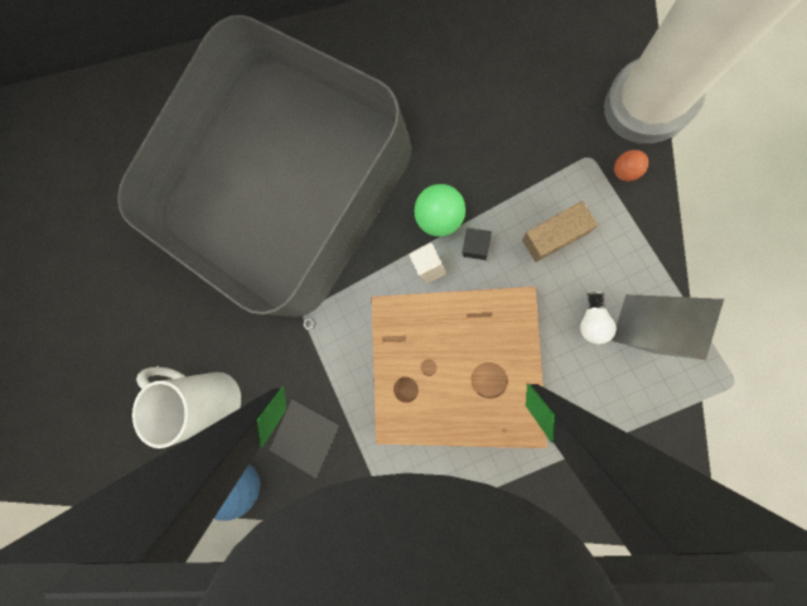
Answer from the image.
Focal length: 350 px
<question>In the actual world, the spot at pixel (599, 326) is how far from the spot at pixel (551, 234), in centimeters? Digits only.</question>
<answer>10.4</answer>
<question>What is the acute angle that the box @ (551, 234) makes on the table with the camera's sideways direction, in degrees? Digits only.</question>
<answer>28</answer>
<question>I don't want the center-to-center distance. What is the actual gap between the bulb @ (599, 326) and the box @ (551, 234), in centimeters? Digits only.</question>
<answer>5.5</answer>
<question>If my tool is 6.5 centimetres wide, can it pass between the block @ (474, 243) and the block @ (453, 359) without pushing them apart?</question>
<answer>No</answer>
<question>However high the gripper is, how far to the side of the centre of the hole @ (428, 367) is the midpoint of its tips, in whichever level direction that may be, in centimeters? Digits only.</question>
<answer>2.9</answer>
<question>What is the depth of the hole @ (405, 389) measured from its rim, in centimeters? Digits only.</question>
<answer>2.6</answer>
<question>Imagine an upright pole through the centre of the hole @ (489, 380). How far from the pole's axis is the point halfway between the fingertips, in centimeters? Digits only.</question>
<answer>4.7</answer>
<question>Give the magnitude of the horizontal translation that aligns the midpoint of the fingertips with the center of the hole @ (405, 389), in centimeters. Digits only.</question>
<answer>6.4</answer>
